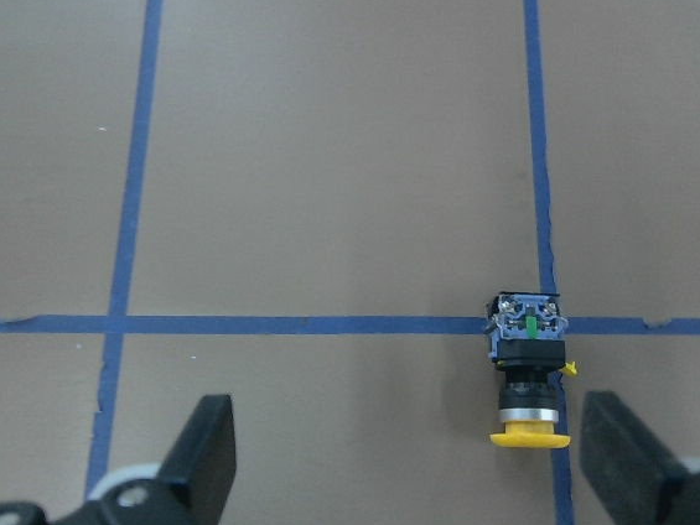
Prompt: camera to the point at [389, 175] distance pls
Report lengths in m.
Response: 0.341

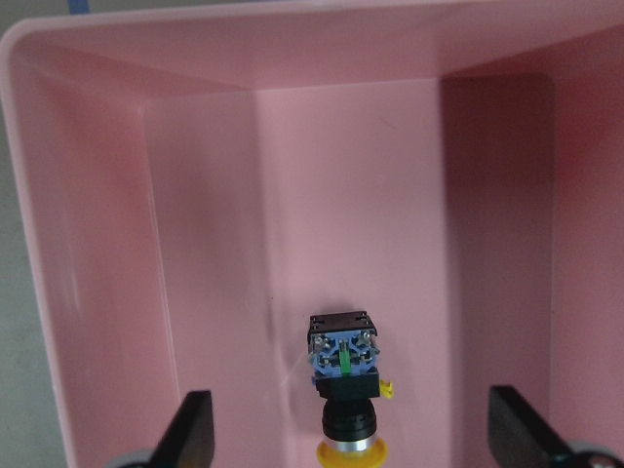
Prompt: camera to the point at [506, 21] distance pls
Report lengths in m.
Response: 0.162

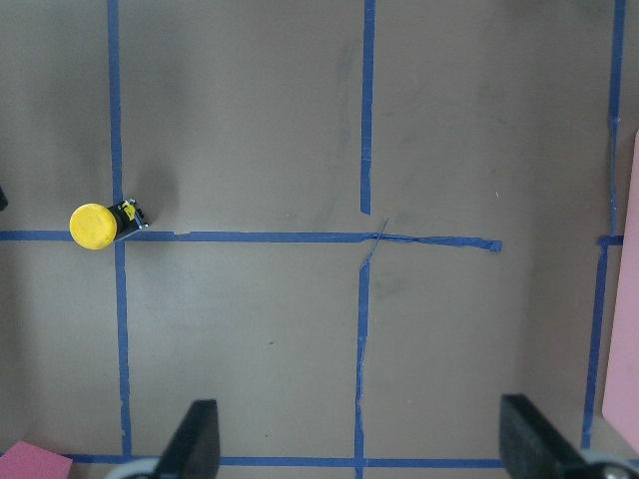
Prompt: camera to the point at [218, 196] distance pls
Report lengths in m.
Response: 0.452

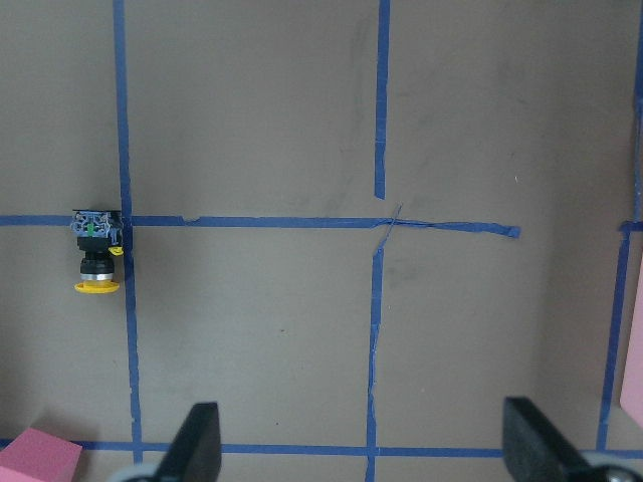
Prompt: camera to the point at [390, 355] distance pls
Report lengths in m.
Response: 0.469

